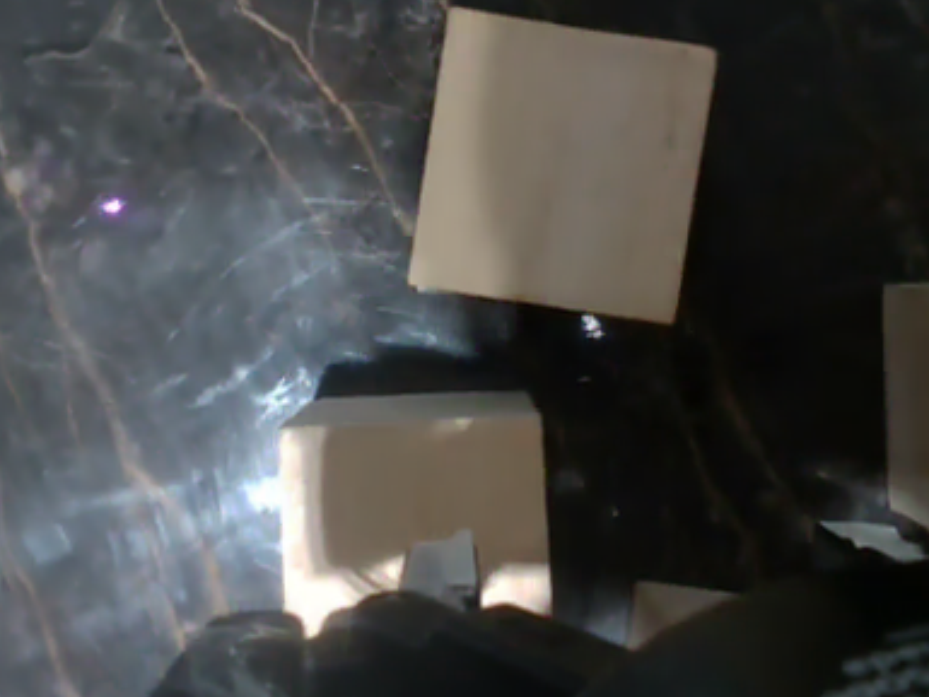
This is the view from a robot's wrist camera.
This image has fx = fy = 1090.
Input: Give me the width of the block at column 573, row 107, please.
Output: It's about 5.8 cm across.
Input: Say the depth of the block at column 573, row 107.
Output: Estimated at 23.4 cm.
